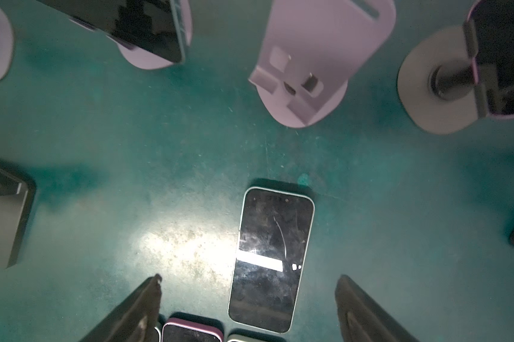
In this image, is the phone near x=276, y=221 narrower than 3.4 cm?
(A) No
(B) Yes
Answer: (A) No
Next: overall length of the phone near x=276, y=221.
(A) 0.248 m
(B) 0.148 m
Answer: (B) 0.148 m
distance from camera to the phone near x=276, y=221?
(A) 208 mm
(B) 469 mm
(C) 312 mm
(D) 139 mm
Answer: (A) 208 mm
